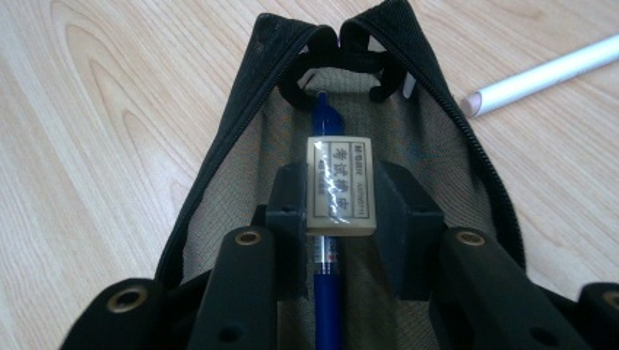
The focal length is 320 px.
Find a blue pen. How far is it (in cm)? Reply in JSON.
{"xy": [326, 292], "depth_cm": 13.8}
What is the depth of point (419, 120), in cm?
16.9
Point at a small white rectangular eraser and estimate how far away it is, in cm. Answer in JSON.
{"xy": [340, 184], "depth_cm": 9.5}
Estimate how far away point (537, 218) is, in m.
0.150
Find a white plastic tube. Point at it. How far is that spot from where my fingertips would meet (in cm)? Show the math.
Where the fingertips would meet: at (334, 193), depth ≈ 11.2 cm
White plastic tube: at (543, 75), depth ≈ 16.0 cm
Forward = object depth - fingertip depth = 16.0 - 11.2 = 4.8 cm
Right of the fingertips ≈ 11.1 cm
Down from the fingertips ≈ -5.7 cm
Total distance = √(forward² + right² + down²) = √(4.8² + 11.1² + (-5.7)²) = 13.4 cm
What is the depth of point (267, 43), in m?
0.120
